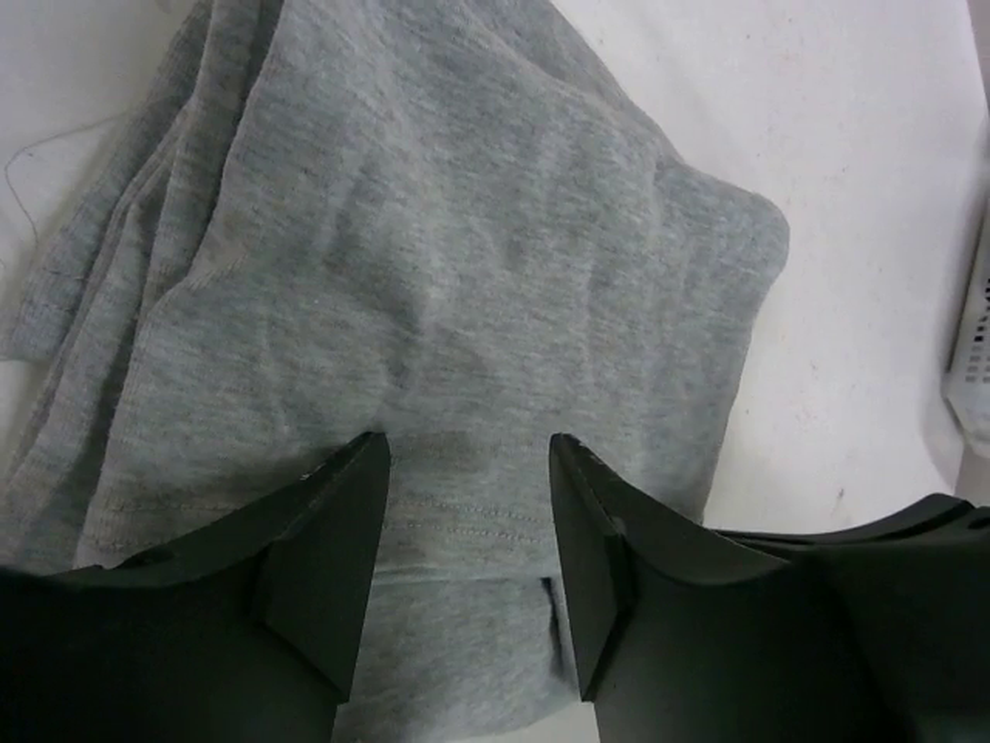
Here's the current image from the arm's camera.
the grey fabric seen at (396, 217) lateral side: left
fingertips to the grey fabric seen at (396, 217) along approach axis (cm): 3
